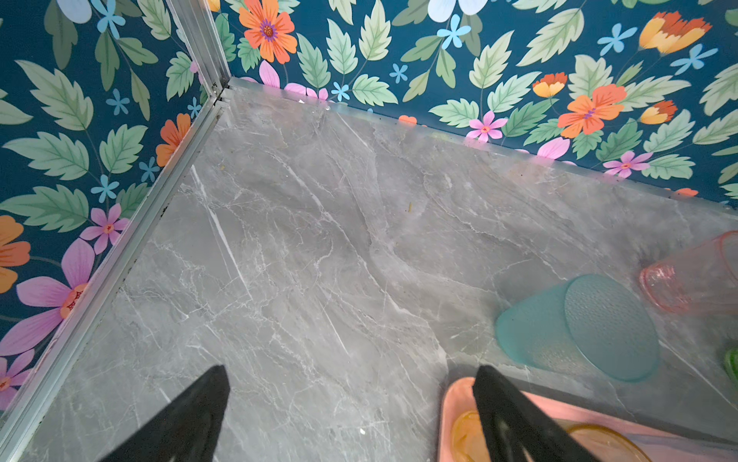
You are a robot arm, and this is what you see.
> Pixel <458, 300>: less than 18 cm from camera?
no
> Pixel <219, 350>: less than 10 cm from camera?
no
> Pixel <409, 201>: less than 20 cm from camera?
no
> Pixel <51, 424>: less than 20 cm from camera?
no
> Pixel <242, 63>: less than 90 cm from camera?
yes
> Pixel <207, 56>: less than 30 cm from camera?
no
